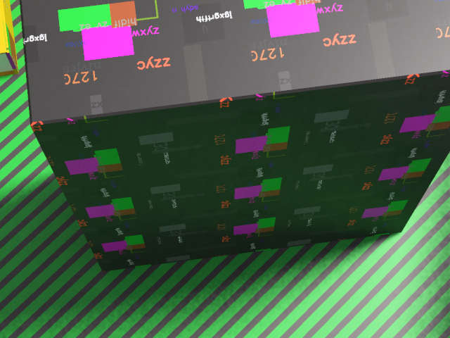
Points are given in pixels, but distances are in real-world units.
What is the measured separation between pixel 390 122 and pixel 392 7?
5.0 centimetres

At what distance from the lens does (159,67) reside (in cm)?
36.8

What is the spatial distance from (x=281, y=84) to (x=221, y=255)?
22.0cm

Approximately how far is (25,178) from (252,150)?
206mm

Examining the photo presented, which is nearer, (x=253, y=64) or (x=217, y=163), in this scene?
(x=253, y=64)

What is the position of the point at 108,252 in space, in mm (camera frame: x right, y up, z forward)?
(-55, -40, 536)

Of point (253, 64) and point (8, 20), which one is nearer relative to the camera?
point (253, 64)

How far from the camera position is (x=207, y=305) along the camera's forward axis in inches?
22.35

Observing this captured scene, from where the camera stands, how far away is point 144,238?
52.0 cm

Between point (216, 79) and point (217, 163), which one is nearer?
point (216, 79)

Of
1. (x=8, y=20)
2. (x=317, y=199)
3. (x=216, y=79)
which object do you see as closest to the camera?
(x=216, y=79)

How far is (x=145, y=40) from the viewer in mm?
371

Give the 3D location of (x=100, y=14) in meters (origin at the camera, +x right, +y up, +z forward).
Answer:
(-0.041, 0.051, 0.374)

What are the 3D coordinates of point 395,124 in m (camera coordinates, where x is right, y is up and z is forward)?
(0.062, 0.016, 0.411)

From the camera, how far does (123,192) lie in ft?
1.465

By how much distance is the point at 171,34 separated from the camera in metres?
0.371

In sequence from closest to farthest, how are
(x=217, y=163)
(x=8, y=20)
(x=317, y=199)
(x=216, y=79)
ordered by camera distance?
(x=216, y=79) < (x=217, y=163) < (x=317, y=199) < (x=8, y=20)

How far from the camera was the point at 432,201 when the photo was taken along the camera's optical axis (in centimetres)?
58.4

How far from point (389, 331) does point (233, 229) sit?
102mm

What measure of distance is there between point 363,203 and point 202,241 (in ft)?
0.267

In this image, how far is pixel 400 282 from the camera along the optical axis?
1.874ft

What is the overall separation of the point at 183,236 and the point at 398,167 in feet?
0.376

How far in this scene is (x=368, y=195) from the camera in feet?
1.641
